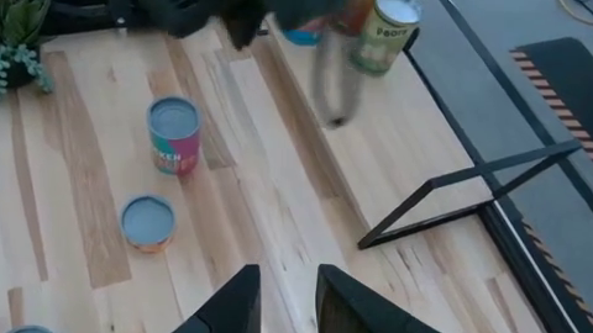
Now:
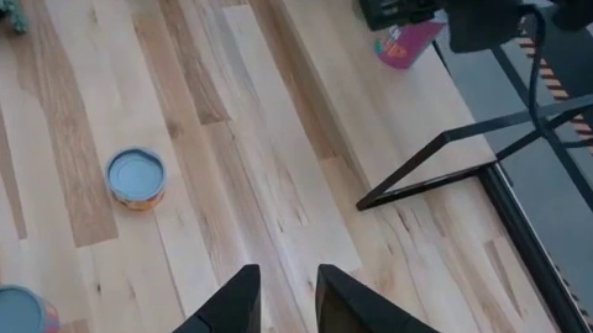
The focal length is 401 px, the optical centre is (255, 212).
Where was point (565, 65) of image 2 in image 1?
[575, 96]
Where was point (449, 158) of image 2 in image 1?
[445, 198]
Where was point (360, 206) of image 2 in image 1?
[360, 245]
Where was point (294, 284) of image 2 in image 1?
[297, 321]
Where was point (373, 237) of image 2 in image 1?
[374, 275]
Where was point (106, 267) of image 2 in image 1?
[120, 306]
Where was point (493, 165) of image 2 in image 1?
[491, 204]
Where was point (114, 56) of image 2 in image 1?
[130, 110]
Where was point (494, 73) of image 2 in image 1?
[503, 105]
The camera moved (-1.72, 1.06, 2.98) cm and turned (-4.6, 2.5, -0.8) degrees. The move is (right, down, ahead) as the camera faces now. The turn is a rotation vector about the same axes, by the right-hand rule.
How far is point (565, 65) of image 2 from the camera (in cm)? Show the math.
Same point in image 1: (575, 96)
Lens distortion: small
Corrected for the turn = (575, 96) rotated by (4.6, -2.5, 0.8) degrees = (557, 69)
Parallax in x = 557 - 565 = -8 px, too small to triangulate
Estimated depth ≈ 203.8 cm
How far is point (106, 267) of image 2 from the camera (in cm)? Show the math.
Same point in image 1: (120, 306)
Lens distortion: small
Corrected for the turn = (120, 306) rotated by (4.6, -2.5, 0.8) degrees = (101, 272)
Parallax in x = 101 - 106 = -5 px, too small to triangulate
Estimated depth ≈ 43.1 cm
